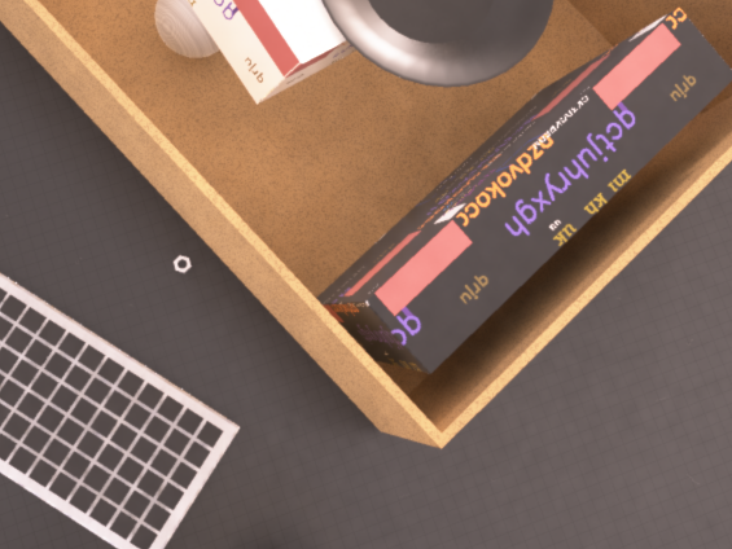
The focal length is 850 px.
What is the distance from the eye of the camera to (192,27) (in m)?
0.672

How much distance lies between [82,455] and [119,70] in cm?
32.7

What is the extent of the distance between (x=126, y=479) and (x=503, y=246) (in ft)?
1.160

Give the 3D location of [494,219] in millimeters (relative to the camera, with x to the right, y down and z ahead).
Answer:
(78, -34, 525)

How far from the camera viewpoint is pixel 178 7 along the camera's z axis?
667 mm

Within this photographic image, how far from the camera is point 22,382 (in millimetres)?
658

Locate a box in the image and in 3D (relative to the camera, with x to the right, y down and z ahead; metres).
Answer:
(524, 194), at (0.097, -0.049, 0.530)

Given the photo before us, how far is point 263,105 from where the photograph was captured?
73.2 cm

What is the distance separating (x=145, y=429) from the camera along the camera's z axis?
26.26 inches

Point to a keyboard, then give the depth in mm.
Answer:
(9, 378), 660 mm

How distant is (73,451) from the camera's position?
0.659 metres

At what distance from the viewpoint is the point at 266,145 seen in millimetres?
727

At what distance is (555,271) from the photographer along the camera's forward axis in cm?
66.5

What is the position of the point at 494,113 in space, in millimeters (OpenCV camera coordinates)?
(113, -144, 761)
